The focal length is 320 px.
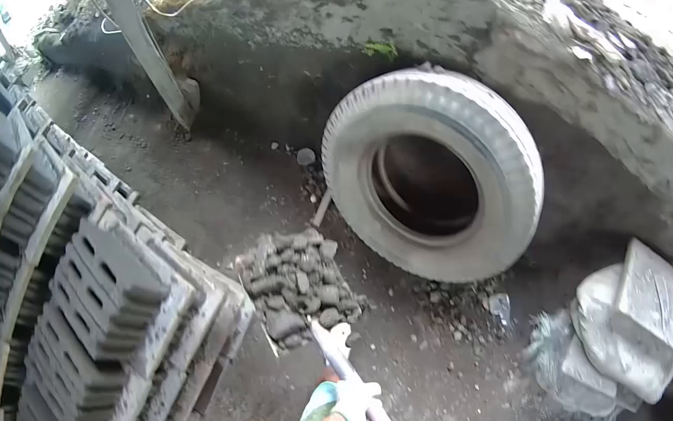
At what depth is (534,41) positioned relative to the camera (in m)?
0.628

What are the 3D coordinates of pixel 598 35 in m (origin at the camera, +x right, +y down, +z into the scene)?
(0.707, -0.538, 0.560)

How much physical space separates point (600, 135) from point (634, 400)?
1041 millimetres

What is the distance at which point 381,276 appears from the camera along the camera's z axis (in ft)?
4.115

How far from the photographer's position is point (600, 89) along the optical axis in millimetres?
590

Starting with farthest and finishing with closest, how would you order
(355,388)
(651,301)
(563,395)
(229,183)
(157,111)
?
1. (157,111)
2. (229,183)
3. (563,395)
4. (651,301)
5. (355,388)

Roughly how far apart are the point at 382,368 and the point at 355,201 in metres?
0.662

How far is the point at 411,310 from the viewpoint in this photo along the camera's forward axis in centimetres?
119.9

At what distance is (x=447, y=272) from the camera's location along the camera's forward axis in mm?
1089

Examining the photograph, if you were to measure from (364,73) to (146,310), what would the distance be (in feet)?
3.271

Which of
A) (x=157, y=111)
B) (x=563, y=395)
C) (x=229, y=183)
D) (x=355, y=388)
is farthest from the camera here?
(x=157, y=111)

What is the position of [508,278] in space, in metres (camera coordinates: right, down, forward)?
(0.679, 0.259, 1.099)

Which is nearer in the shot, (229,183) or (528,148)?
(528,148)

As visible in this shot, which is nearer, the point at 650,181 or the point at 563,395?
the point at 650,181

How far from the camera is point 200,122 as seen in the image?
159.4 cm

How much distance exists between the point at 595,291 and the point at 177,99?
2.045 metres

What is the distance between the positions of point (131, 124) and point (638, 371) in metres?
2.867

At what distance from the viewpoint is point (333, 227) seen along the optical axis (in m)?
1.347

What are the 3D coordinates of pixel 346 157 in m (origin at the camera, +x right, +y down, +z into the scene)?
(0.030, -0.180, 1.077)

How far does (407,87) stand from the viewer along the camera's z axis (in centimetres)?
77.1

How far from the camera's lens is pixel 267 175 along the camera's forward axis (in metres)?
1.504

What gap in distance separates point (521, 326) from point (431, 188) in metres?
0.683

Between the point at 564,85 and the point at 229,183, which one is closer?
the point at 564,85
